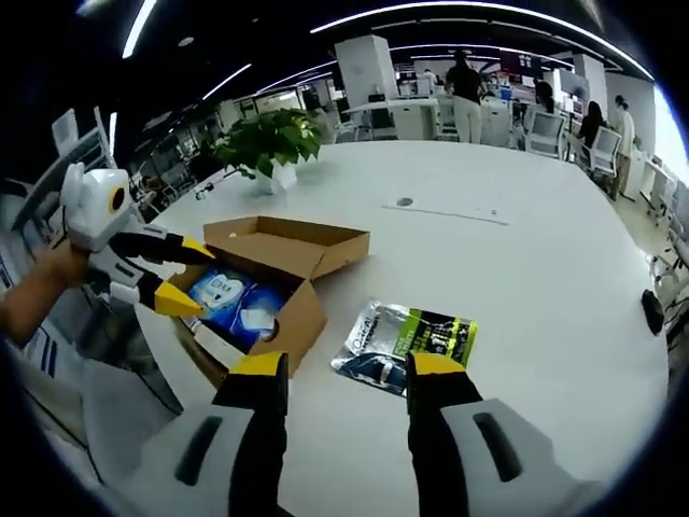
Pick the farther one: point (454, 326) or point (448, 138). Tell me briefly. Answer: Between point (454, 326) and point (448, 138), the greater distance from the camera belongs to point (448, 138).
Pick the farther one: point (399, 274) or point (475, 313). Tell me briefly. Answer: Between point (399, 274) and point (475, 313), the greater distance from the camera belongs to point (399, 274).
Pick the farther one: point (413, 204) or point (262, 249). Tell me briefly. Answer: Between point (413, 204) and point (262, 249), the greater distance from the camera belongs to point (413, 204).
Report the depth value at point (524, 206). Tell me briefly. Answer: Relative to the camera, point (524, 206) sits at a depth of 40.7cm.
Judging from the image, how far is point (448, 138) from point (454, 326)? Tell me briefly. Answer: From point (448, 138) to point (454, 326) it is 301.4cm.
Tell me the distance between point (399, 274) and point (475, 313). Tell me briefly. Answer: The straight-line distance between point (399, 274) and point (475, 313) is 13.6cm.
